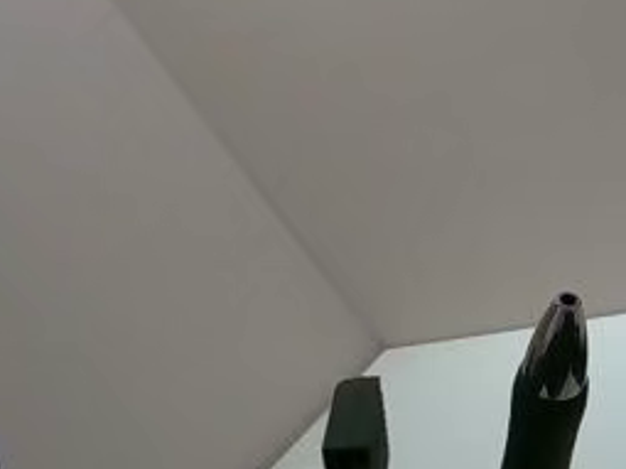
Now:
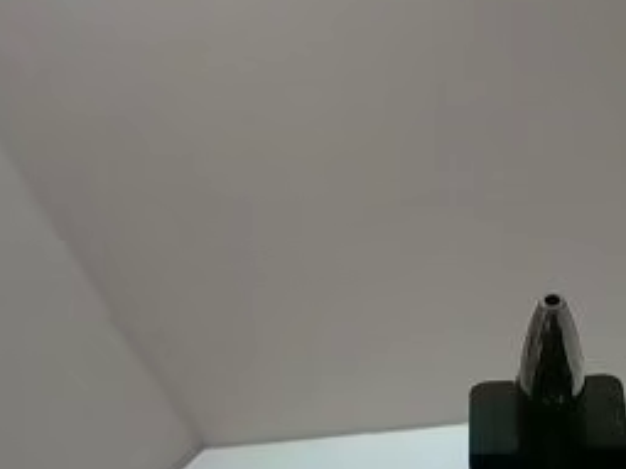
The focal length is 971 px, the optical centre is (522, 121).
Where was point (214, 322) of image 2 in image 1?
[386, 225]
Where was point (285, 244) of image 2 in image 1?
[449, 142]
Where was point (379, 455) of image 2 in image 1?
hidden
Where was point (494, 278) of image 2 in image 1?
out of view
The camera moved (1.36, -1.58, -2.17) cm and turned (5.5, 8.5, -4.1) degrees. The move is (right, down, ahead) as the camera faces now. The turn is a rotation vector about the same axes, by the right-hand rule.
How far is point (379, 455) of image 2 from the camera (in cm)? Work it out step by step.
Same point in image 1: hidden, so can't triangulate
Depth: about 74.0 cm
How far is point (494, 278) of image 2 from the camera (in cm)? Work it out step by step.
Same point in image 1: out of view, so can't triangulate
Depth: about 64.9 cm
